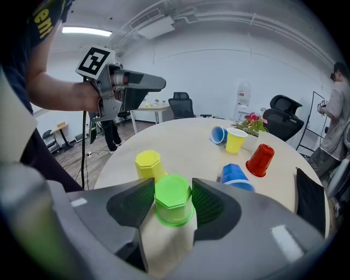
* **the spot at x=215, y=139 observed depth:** 33cm
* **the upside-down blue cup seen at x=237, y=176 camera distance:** 12cm
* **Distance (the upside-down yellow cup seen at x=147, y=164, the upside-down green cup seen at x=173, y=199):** 7cm
